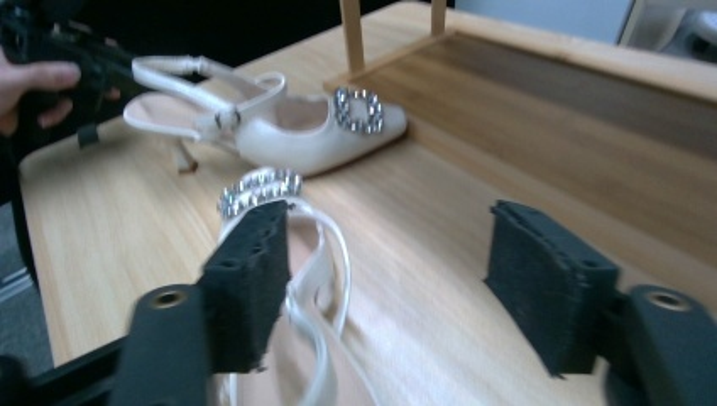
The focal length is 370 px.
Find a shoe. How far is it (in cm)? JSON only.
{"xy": [264, 136], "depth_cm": 28.8}
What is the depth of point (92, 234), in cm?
29.8
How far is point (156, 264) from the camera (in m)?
0.27
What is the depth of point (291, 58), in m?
0.51
